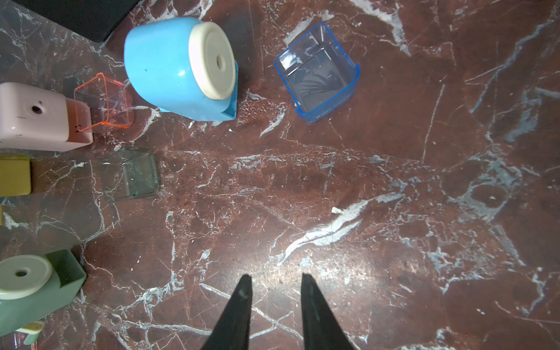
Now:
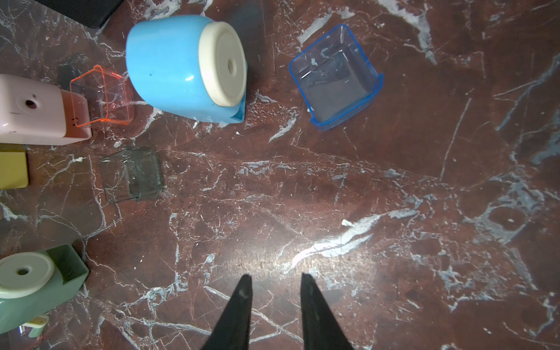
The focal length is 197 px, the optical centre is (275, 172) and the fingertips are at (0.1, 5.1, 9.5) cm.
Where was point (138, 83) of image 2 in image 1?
[135, 79]
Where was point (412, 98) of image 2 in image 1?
[391, 87]
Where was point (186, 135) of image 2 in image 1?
[182, 135]
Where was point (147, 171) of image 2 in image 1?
[145, 171]
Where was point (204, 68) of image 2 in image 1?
[195, 63]
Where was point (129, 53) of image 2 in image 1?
[127, 55]
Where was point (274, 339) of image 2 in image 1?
[270, 335]
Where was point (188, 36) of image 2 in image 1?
[179, 34]
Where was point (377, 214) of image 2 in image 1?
[365, 199]
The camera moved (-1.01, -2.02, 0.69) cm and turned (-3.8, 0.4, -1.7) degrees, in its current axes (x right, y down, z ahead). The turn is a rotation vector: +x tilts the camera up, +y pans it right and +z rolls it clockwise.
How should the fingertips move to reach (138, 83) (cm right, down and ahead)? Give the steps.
Match in image 1: (135, 79)
Lens distortion: small
Corrected for the turn = (135, 79) rotated by (3.8, -0.4, 1.7) degrees = (131, 58)
Parallax in y = 58 - 83 = -25 px
Pixels from centre = 58 - 172 = -114 px
Depth = (focal length * move down - pixels from centre * move ahead) / parallax = (197 * (-2.02) - (-114) * 0.69) / (-25) = (-397.94 - (-78.66)) / (-25) = -319.28 / (-25) = 12.8 cm
Right of the camera ~ -8.9 cm
Down from the camera ~ -5.4 cm
Offset = (right, down, depth) - fingertips = (-8.9, -5.4, 12.8) - (0.1, 5.1, 9.5) = (-9.0, -10.5, 3.3) cm
Between the fingers? no
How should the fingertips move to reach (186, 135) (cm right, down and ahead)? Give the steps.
Match in image 1: (182, 135)
Lens distortion: small
Corrected for the turn = (182, 135) rotated by (3.8, -0.4, 1.7) degrees = (180, 118)
Parallax in y = 118 - 135 = -17 px
Pixels from centre = 118 - 172 = -54 px
Depth = (focal length * move down - pixels from centre * move ahead) / parallax = (197 * (-2.02) - (-54) * 0.69) / (-17) = (-397.94 - (-37.26)) / (-17) = -360.68 / (-17) = 21.2 cm
Right of the camera ~ -9.6 cm
Down from the camera ~ -3.7 cm
Offset = (right, down, depth) - fingertips = (-9.6, -3.7, 21.2) - (0.1, 5.1, 9.5) = (-9.7, -8.8, 11.7) cm
Between the fingers? no
